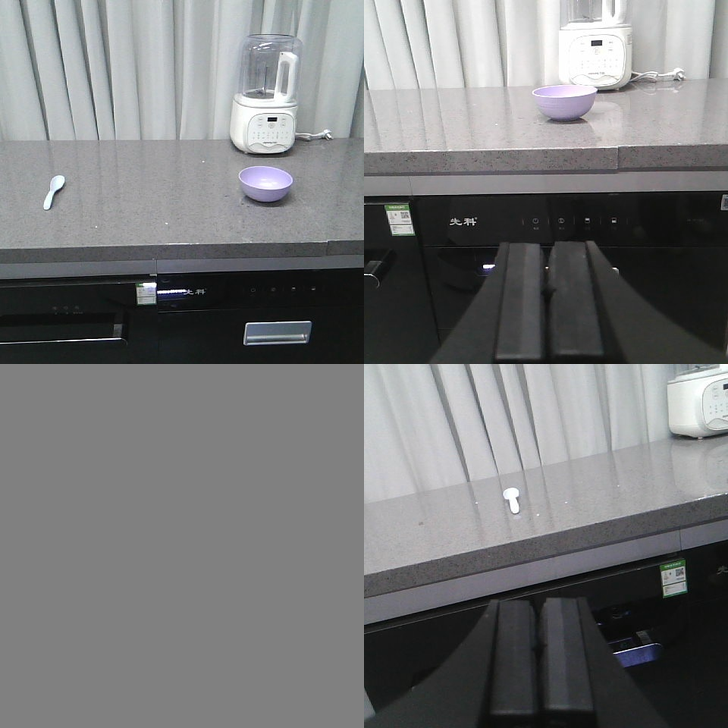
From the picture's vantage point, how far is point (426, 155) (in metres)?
0.65

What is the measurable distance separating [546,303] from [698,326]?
77.0cm

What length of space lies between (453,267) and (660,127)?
0.48m

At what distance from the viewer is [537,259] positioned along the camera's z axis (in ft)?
0.35

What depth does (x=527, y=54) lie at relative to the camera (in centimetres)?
118.5

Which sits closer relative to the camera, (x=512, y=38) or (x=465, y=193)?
(x=465, y=193)

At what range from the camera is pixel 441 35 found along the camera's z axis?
3.866 feet

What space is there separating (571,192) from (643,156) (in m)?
0.14

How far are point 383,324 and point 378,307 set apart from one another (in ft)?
0.15

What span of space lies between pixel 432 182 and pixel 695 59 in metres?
0.90

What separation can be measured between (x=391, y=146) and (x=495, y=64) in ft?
2.07

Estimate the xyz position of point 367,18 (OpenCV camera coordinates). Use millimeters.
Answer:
(-563, -517, 1181)

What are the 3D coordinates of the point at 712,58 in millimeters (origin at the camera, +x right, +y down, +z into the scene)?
(516, -386, 1163)

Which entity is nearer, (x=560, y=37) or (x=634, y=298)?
(x=634, y=298)

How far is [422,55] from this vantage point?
47.70 inches

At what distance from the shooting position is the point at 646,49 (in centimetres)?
115.4

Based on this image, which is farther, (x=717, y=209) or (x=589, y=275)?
(x=717, y=209)

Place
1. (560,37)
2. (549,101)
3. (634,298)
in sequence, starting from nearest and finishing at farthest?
(634,298) < (549,101) < (560,37)

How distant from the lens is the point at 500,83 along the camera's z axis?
4.035 ft

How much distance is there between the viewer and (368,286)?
2.380 ft

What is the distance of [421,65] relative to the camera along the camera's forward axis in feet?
4.02

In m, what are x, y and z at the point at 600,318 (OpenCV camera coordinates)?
(0.012, 0.029, 0.082)

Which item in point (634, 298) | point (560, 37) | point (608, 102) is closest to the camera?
point (634, 298)
